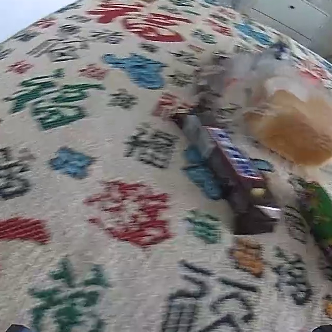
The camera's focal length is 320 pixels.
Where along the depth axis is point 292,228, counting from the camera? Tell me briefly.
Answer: Maybe 20.5 cm.
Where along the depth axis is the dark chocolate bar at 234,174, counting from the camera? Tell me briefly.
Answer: Maybe 19.5 cm.
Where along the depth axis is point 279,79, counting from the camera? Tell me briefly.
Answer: Maybe 23.8 cm.
